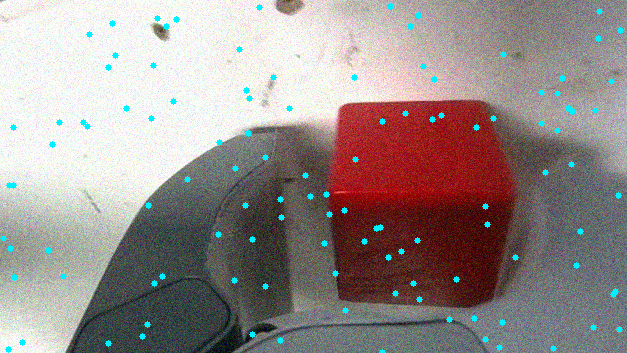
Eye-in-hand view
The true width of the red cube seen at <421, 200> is 37 mm.
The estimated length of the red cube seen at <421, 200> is 54 mm.
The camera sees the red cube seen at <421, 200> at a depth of 92 mm.
